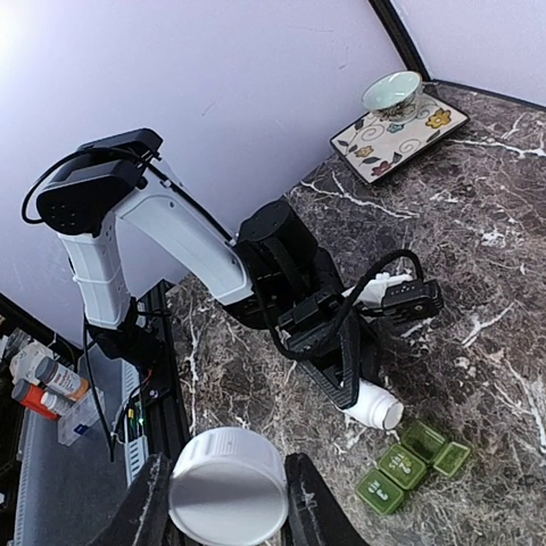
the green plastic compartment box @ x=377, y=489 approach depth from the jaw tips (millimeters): 114
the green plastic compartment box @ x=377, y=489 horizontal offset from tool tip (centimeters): right: 12.9
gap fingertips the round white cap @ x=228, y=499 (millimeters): 16
